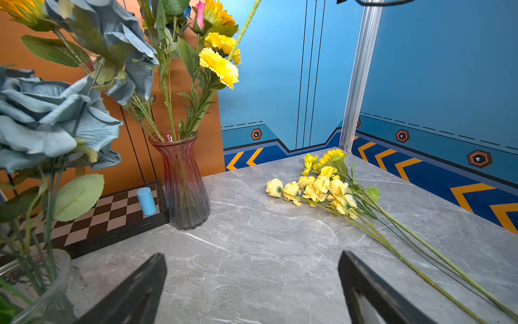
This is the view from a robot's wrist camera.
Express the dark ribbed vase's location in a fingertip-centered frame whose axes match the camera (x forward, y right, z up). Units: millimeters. (316, -149, -41)
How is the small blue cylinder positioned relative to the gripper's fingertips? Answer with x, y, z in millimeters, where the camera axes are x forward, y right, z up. (322, -251, -28)
